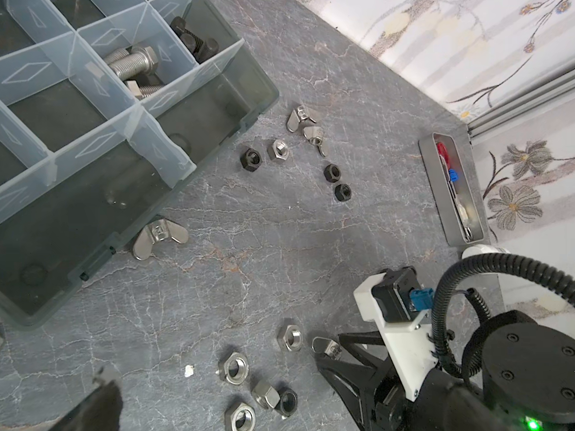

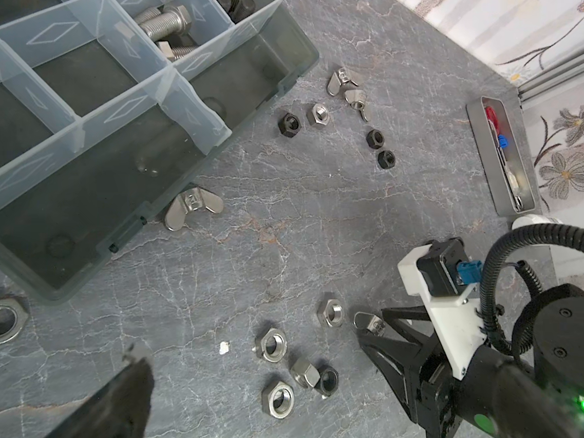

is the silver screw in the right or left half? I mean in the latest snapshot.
left
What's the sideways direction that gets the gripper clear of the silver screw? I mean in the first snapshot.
right
